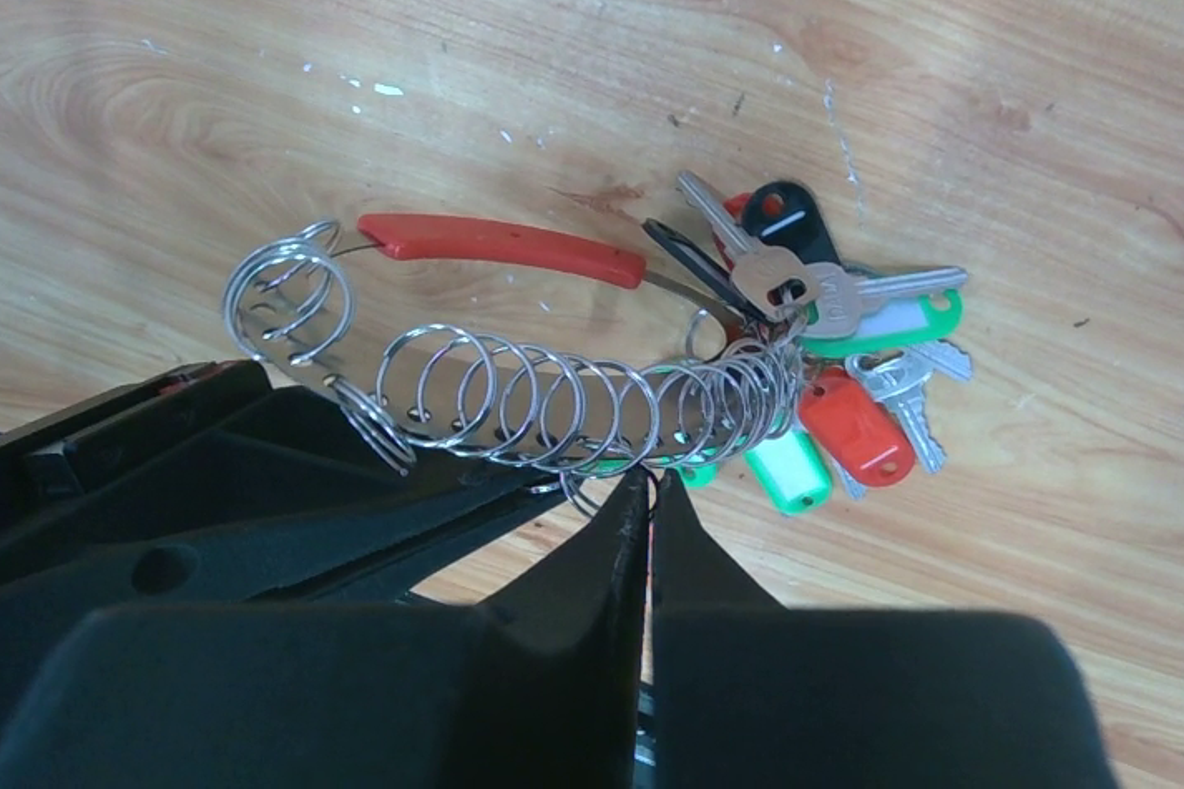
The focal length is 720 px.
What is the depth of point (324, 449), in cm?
17.4
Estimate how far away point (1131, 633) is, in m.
0.253
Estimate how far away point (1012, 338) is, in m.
0.211
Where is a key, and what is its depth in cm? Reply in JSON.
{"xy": [774, 281], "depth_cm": 19.5}
